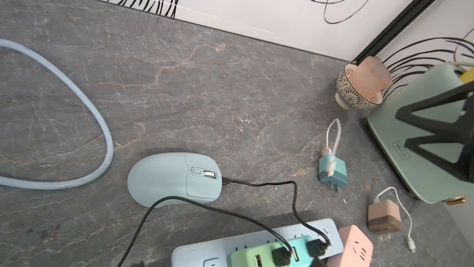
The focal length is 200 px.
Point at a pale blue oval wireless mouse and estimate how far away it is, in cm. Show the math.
Pixel: (171, 179)
Endpoints: (127, 181), (221, 176)
Apparent size = sqrt((221 - 127)^2 + (181 - 176)^2) = 94 px
Actual size ≈ 11.0 cm
Depth = focal length * actual size / apparent size = 200 * 11.0 / 94 = 23.4 cm
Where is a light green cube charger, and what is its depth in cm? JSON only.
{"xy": [251, 264], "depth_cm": 17.1}
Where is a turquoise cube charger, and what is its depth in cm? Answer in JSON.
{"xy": [297, 257], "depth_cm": 19.0}
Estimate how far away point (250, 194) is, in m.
0.287
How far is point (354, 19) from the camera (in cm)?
53.7
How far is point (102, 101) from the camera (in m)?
0.263
